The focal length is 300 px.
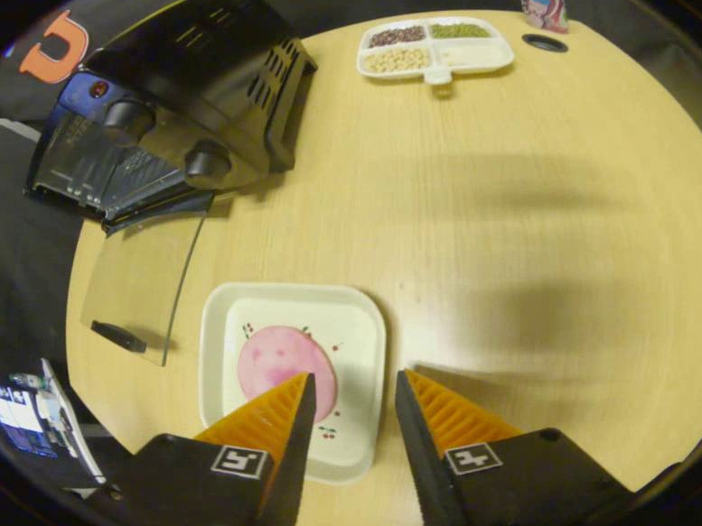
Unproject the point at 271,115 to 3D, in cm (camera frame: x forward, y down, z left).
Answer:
(21.7, -14.6, 6.9)

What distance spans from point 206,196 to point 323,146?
4.83 inches

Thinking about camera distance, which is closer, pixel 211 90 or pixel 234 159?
pixel 211 90

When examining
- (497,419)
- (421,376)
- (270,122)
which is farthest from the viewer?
(270,122)

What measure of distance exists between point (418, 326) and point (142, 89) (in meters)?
0.235

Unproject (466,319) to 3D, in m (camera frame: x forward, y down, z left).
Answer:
(0.163, 0.039, -0.069)

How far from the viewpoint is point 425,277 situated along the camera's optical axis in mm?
181

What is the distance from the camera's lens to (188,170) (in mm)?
181

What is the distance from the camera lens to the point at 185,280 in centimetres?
27.6

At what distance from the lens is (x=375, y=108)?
235 mm

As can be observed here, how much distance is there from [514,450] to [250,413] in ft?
0.320

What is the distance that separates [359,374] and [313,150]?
0.706 ft

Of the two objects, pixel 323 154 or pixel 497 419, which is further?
pixel 323 154

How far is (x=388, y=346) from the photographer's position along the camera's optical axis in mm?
176

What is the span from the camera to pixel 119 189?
0.313 m

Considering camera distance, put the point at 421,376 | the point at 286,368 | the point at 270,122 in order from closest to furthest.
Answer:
the point at 421,376 < the point at 286,368 < the point at 270,122

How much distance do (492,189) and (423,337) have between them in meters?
0.124

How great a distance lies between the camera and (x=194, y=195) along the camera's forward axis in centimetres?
25.6

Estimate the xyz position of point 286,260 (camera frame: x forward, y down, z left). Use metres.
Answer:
(0.230, -0.002, 0.052)

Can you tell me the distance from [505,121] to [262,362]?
0.951ft

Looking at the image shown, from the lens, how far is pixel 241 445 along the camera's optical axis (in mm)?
75

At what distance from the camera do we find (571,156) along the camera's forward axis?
16.1 centimetres

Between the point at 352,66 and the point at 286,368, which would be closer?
the point at 286,368
